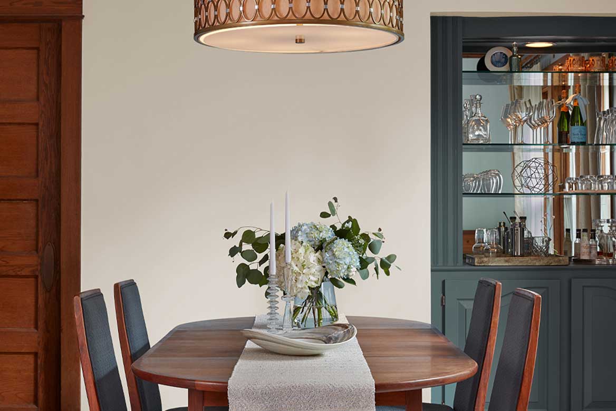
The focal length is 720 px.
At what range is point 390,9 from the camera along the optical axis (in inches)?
82.2

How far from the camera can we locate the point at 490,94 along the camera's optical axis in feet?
13.6

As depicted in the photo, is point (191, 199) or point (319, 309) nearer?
point (319, 309)

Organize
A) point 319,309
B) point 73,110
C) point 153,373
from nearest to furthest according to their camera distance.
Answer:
point 153,373, point 319,309, point 73,110

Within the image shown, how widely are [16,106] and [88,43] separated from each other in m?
0.52

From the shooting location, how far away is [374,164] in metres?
3.84

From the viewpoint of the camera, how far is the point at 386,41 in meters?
2.33

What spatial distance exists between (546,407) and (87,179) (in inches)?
108

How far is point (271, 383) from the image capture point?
1.80 meters

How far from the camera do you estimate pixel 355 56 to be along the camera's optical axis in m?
3.83

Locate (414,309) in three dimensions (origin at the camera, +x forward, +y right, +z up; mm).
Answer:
(3838, 573, -559)

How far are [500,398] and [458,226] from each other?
173cm

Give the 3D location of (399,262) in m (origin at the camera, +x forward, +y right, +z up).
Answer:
(3.82, 0.49, -0.31)

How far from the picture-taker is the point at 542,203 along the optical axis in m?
4.21

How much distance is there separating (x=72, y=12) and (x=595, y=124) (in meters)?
3.00

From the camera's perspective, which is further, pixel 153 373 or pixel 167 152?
pixel 167 152

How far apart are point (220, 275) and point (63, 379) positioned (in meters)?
0.99

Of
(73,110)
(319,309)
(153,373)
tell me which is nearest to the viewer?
(153,373)

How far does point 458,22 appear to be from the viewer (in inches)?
155

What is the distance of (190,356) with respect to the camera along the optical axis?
213 centimetres

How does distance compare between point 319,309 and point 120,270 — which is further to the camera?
point 120,270

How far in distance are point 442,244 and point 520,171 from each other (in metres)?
0.73

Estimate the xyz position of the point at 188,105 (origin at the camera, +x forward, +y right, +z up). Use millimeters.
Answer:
(3807, -638, 535)
